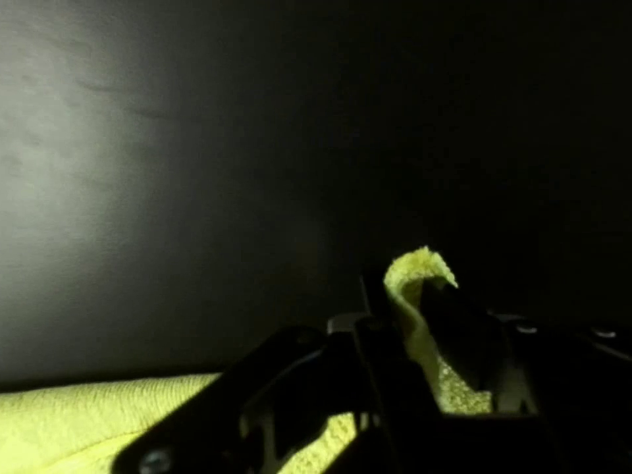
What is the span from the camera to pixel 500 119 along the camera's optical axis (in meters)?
0.15

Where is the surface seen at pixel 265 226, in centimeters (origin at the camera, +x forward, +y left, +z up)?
(17.4, 1.8, 0.4)

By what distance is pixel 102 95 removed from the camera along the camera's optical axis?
6.48 inches

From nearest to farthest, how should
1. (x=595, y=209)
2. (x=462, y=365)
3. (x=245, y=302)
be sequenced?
(x=462, y=365), (x=595, y=209), (x=245, y=302)

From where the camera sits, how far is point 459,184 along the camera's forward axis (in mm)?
161

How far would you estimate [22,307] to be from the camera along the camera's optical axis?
0.20 meters

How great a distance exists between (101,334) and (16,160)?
0.07 meters

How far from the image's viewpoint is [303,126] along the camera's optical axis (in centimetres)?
16.0

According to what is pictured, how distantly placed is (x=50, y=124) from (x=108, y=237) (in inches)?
1.76

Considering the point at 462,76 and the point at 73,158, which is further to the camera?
the point at 73,158

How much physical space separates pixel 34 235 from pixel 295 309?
0.10m

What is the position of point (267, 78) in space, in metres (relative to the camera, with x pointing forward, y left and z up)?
(0.156, 0.016, 0.051)

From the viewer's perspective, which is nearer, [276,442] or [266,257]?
[276,442]

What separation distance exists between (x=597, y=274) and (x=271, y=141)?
0.12 m

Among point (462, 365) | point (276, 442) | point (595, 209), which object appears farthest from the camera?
point (595, 209)

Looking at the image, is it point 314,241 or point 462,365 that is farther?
point 314,241

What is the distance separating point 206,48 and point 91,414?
0.15m

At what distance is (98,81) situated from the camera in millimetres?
163

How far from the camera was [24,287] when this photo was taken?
0.640 ft

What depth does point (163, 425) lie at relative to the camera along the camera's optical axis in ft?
0.30

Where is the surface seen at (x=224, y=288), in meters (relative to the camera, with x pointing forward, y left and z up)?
(0.185, 0.035, -0.020)

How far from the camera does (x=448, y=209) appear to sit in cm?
16.4

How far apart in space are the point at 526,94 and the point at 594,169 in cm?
3.3
